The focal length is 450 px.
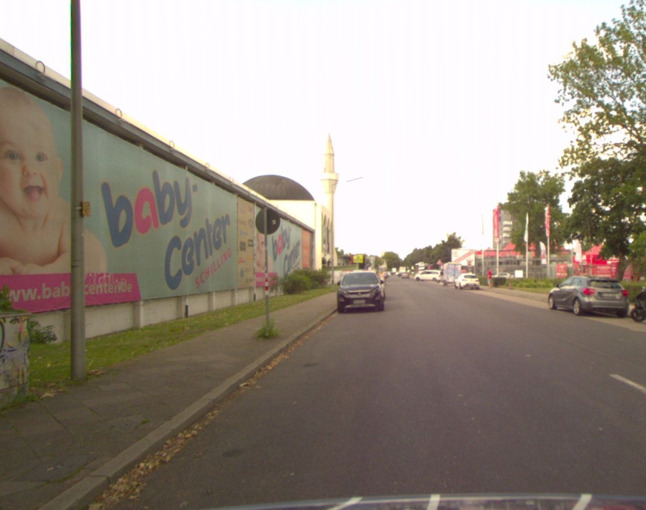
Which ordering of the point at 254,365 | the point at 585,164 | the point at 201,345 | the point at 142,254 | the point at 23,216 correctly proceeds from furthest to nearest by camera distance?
the point at 585,164 → the point at 142,254 → the point at 23,216 → the point at 201,345 → the point at 254,365

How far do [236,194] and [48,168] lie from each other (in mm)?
16046

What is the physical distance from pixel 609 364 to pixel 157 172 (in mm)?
19048

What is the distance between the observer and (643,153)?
25.1 meters

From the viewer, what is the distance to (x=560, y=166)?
28259 millimetres

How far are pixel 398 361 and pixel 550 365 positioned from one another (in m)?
2.73

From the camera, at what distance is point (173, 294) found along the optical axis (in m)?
22.2

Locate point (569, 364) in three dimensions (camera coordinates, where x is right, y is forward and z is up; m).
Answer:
(4.29, 6.93, -1.91)

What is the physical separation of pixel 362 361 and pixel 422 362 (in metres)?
1.15

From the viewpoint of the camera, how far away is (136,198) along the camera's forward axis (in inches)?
769

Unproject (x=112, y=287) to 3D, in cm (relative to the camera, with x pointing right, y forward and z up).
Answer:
(-688, 1789, -118)

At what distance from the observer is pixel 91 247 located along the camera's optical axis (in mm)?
16898

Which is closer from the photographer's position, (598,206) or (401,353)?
(401,353)

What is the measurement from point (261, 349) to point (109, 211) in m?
10.4

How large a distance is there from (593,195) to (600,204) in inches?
217

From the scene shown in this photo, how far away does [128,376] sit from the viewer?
306 inches

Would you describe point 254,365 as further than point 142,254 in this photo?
No

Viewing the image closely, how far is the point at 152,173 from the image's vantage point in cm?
2078

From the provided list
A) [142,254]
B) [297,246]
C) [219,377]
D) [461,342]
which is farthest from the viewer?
[297,246]

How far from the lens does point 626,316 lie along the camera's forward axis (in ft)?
43.4

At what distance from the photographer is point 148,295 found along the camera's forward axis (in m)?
20.2

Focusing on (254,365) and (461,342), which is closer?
(254,365)

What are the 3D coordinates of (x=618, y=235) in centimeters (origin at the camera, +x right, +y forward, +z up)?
(2157, 2855, 153)
